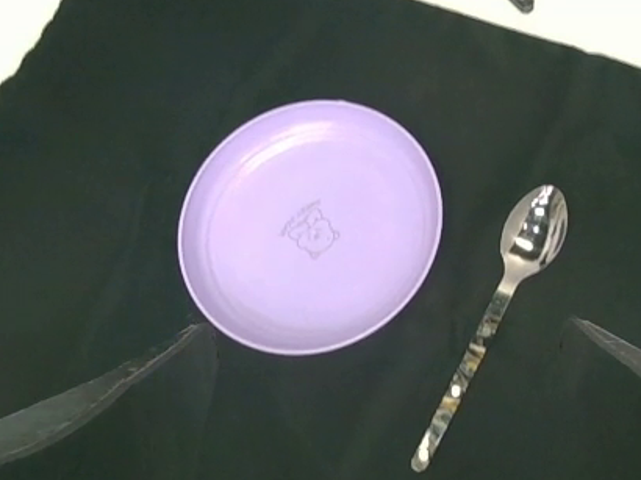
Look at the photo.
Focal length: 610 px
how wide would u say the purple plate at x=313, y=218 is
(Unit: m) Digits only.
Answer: 0.197
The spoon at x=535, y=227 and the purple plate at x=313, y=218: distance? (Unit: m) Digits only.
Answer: 0.166
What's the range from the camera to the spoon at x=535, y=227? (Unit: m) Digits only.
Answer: 0.418
